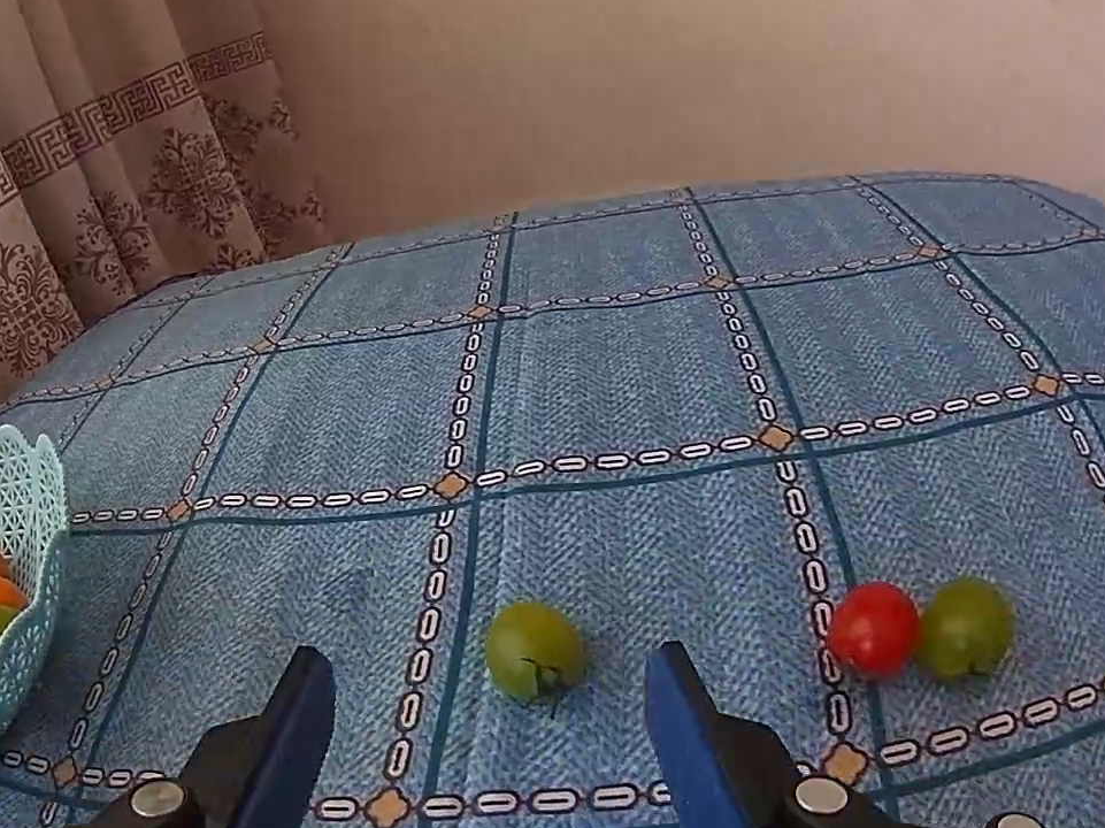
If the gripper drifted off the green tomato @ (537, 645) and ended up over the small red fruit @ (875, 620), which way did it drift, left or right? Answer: right
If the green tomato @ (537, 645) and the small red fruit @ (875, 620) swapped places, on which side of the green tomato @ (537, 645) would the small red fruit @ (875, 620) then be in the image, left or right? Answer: left
